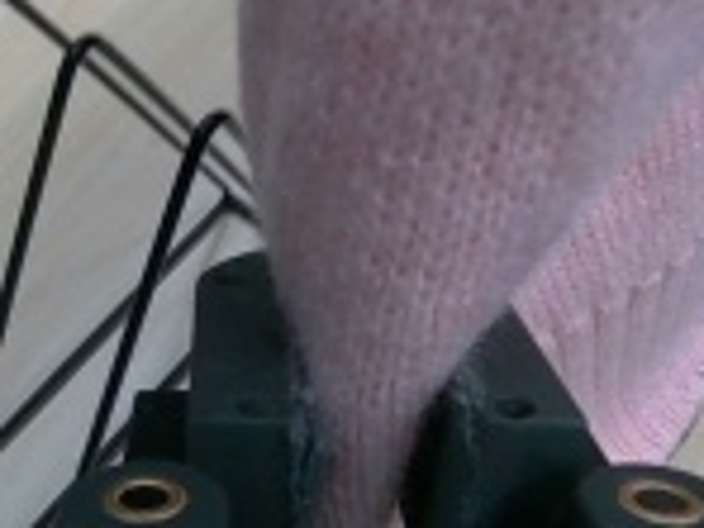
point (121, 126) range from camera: 41.6 centimeters
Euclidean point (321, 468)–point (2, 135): 34.8 centimeters
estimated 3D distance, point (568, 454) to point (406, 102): 3.0 centimeters
